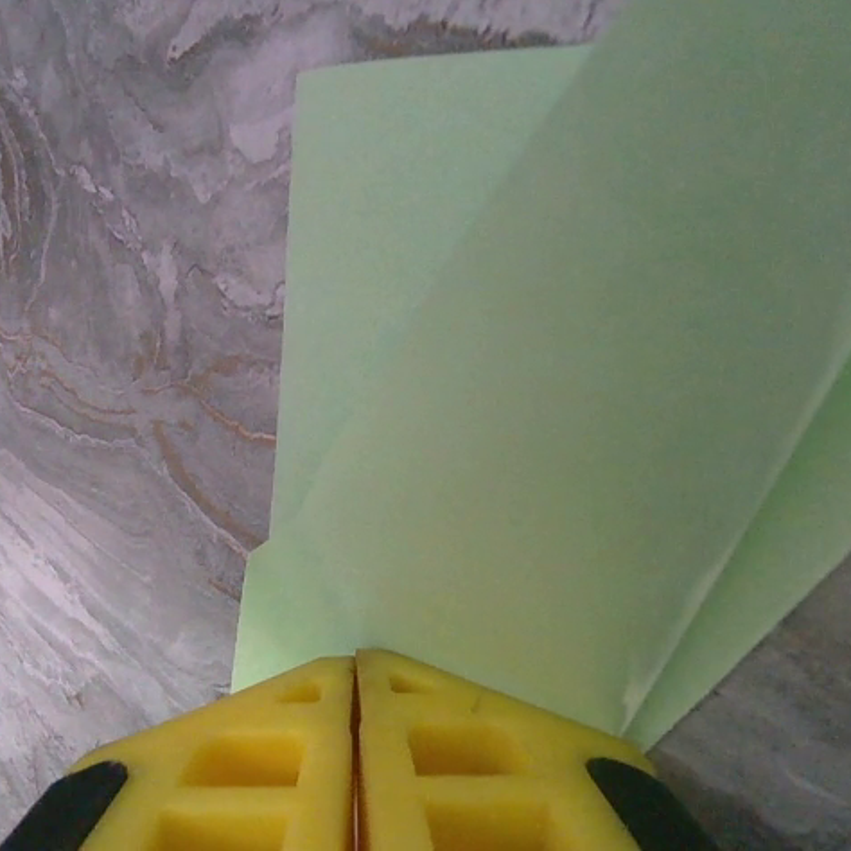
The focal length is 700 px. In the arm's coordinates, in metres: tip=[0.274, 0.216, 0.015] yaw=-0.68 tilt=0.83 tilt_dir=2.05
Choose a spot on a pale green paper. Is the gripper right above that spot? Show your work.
Pale green paper: at (575, 429)
Where the gripper would land: (373, 679)
Error right in the picture ≈ 0.029 m
Error up in the picture ≈ 0.037 m
Picture right, in the arm's axes = (cos(yaw), sin(yaw)) = (cos(-0.68), sin(-0.68)) = (0.778, -0.629)
Picture up, in the arm's axes = (-sin(yaw), cos(yaw)) = (0.629, 0.778)
Move = error right × picture right + error up × picture up = 0.029 × (0.778, -0.629) + 0.037 × (0.629, 0.778) = (0.046, 0.011) m
New position = tip + move = (0.274, 0.216) + (0.046, 0.011) = (0.320, 0.227) m
Distance to move = √(0.046² + 0.011²) = 0.047 m
Lined up (within 0.02 m)? 0.047 ≥ 0.02, so no
